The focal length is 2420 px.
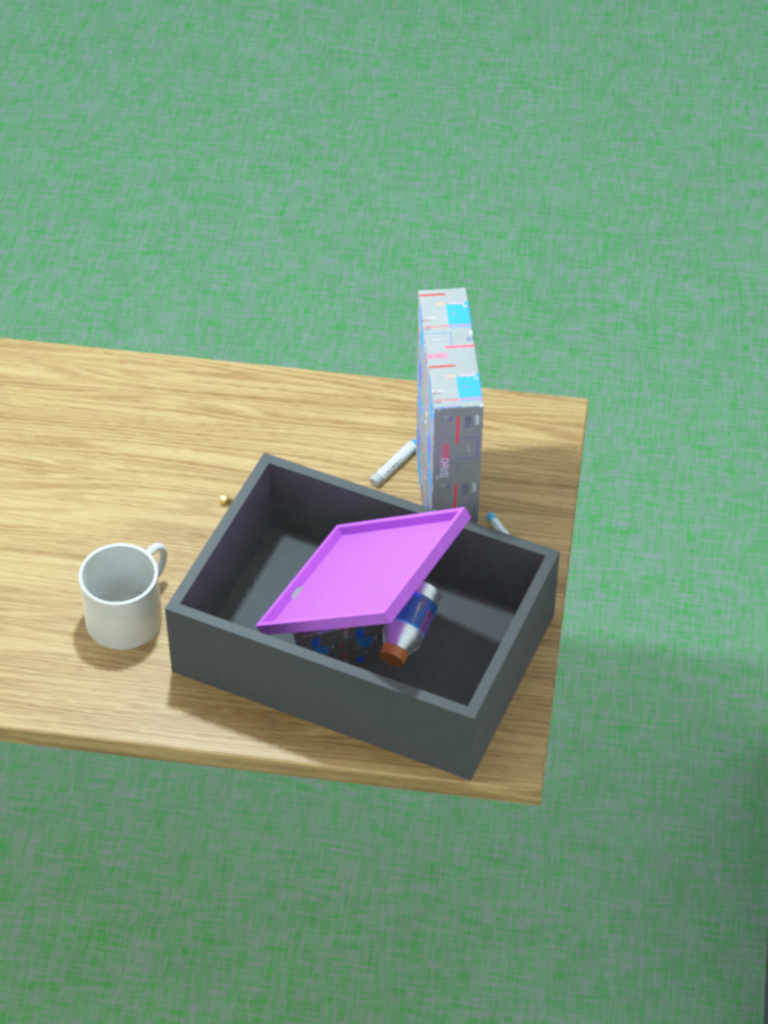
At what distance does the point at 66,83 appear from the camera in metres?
4.62

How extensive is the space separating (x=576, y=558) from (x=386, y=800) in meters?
0.55

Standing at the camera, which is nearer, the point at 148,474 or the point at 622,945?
the point at 148,474

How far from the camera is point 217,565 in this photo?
2.84 meters

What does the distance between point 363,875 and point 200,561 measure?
0.84 m

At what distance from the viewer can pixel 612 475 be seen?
3.98 metres

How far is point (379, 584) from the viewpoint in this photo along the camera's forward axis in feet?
8.95

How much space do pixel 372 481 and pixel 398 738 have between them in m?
0.41

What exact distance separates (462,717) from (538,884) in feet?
2.87

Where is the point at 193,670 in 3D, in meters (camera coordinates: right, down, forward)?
(-0.222, 0.184, 2.821)

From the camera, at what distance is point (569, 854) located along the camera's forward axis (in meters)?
3.50

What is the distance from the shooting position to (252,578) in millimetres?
2930

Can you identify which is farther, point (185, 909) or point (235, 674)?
point (185, 909)

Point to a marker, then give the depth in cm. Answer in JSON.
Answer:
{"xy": [393, 463], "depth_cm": 303.7}

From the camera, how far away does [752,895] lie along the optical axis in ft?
11.34

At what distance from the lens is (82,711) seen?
9.204 ft

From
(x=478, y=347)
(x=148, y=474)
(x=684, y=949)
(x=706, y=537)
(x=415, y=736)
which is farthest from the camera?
(x=478, y=347)

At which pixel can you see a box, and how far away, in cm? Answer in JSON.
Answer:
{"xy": [448, 403], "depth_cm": 272.8}

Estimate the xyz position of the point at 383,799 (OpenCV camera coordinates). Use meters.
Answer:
(-0.001, 0.423, 3.563)
